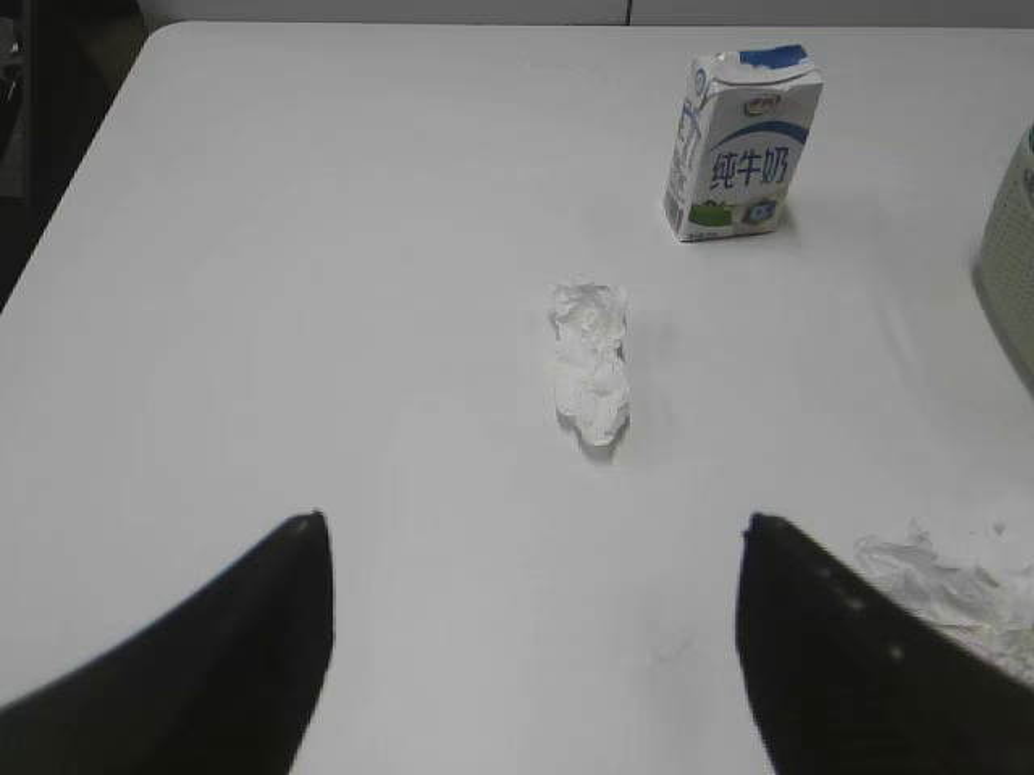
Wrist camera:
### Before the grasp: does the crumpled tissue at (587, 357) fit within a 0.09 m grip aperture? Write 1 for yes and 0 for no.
1

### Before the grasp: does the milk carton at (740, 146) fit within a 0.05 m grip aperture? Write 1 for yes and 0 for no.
0

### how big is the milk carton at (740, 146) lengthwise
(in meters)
It's 0.108 m long.

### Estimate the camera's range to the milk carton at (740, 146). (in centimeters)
About 44.7 cm from the camera.

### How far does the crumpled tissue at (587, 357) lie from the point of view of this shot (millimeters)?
411 mm or so.

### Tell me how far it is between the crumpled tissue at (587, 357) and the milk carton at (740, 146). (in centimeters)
Roughly 15.2 cm in a straight line.

